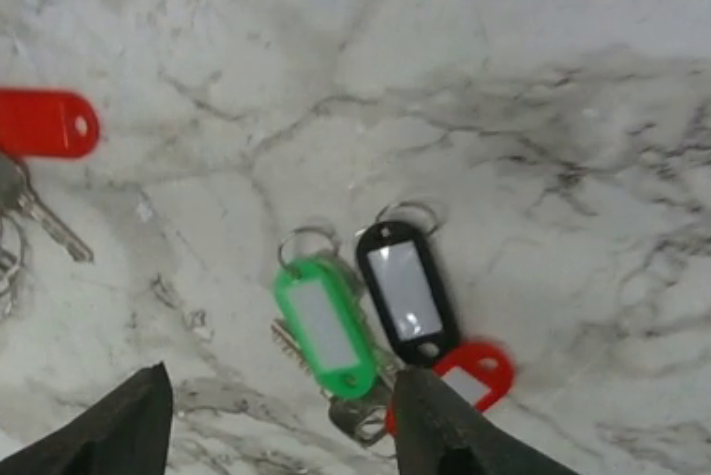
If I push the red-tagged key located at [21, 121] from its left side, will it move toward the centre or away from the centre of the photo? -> toward the centre
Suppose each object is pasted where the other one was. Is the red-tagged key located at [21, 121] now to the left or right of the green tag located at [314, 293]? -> right
